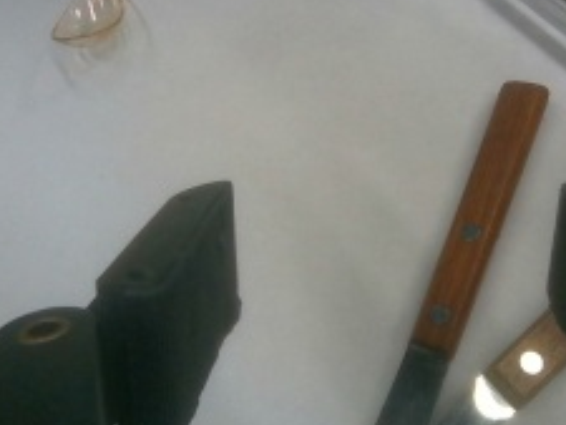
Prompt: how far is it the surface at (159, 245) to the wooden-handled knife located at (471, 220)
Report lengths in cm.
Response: 11.2 centimeters

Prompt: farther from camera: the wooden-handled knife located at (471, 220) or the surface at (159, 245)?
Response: the wooden-handled knife located at (471, 220)

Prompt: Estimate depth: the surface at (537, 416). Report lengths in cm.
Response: 15.0 centimeters

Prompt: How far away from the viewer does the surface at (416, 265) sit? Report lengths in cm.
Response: 17.1 centimeters

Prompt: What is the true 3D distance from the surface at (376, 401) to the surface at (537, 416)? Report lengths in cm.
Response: 4.5 centimeters

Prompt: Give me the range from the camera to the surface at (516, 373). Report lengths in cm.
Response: 14.3 centimeters

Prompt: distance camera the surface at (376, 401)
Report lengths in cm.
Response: 15.8 centimeters

